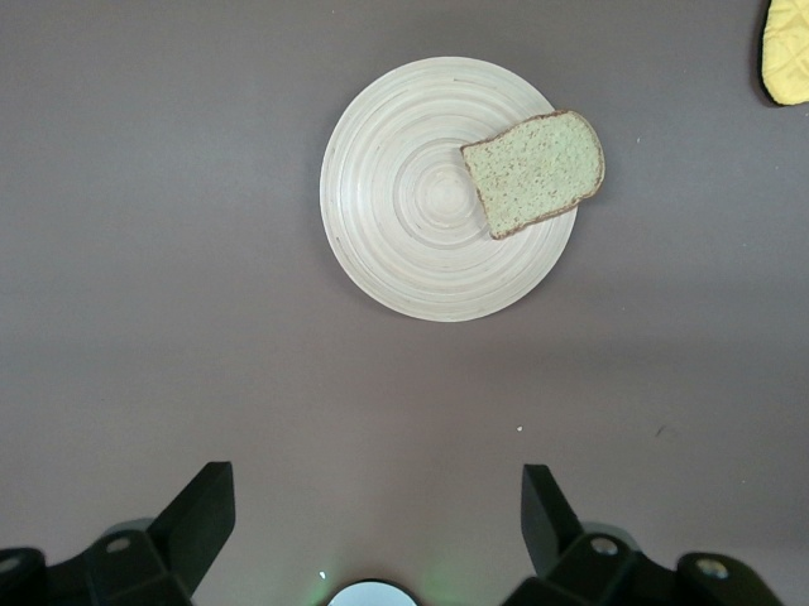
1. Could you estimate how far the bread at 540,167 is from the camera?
0.550 m
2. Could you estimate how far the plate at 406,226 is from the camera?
0.607 m
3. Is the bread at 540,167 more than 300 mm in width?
no
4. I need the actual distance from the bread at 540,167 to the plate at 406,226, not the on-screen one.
0.171 m
